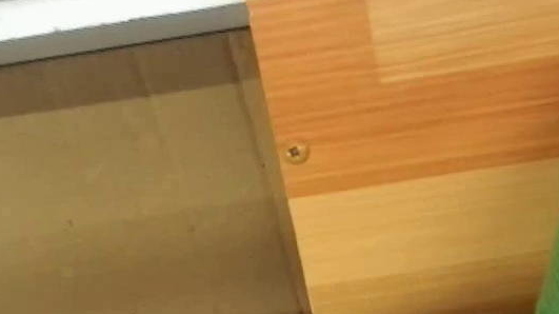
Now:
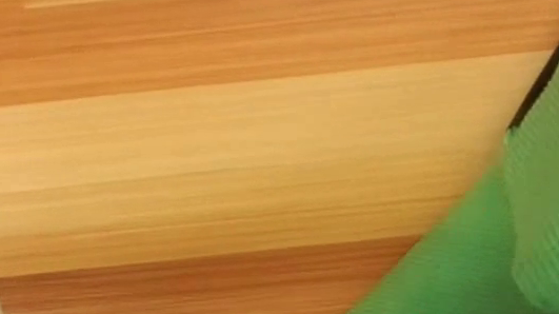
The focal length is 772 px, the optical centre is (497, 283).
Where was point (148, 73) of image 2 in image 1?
[509, 145]
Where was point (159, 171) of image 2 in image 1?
[513, 249]
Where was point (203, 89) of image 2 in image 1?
out of view
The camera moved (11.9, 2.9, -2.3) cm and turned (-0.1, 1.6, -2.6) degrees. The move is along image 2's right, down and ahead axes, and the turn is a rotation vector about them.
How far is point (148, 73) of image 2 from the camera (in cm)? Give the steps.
In image 1: (509, 145)
Lens distortion: small
Without the rotation = (509, 145) rotated by (0.1, -1.6, 2.6) degrees = (494, 144)
Disparity in x = 494 − 148 = 346 px
Pixels from centre = 494 − 497 = -3 px
Depth = (focal length × move right − pixels from centre × move ahead) ÷ disparity = (772 × 11.9 − (-3) × (-2.3)) ÷ 346 = (9186.8 − 6.9) ÷ 346 = 9179.9 ÷ 346 = 26.5 cm
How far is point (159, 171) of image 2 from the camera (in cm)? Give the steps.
In image 1: (513, 249)
Lens distortion: small
Without the rotation = (513, 249) rotated by (0.1, -1.6, 2.6) degrees = (493, 248)
Disparity in x = 493 − 159 = 334 px
Pixels from centre = 493 − 497 = -4 px
Depth = (focal length × move right − pixels from centre × move ahead) ÷ disparity = (772 × 11.9 − (-4) × (-2.3)) ÷ 334 = (9186.8 − 9.2) ÷ 334 = 9177.6 ÷ 334 = 27.5 cm
